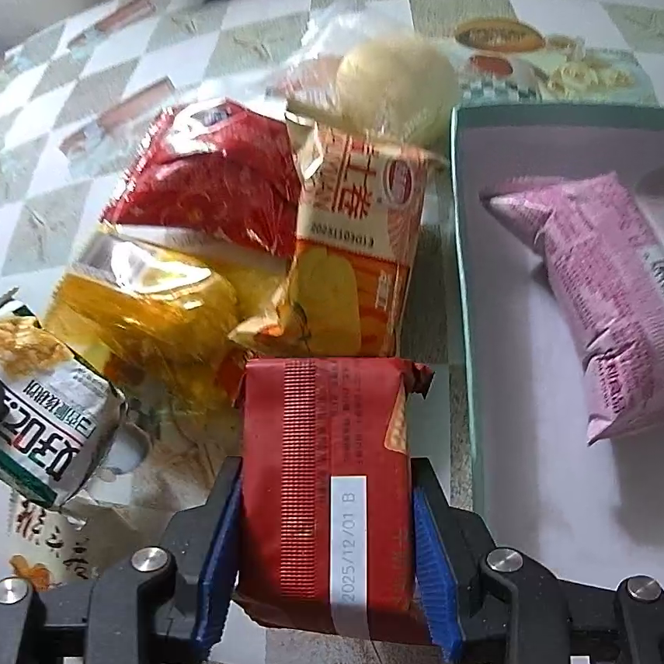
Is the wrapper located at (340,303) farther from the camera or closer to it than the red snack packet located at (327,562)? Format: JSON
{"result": "farther"}

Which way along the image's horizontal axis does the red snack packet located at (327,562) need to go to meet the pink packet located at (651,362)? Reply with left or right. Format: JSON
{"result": "right"}

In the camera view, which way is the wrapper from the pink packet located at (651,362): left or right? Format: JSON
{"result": "left"}

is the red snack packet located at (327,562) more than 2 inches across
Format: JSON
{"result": false}

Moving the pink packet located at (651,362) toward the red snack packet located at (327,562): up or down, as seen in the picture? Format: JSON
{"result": "down"}

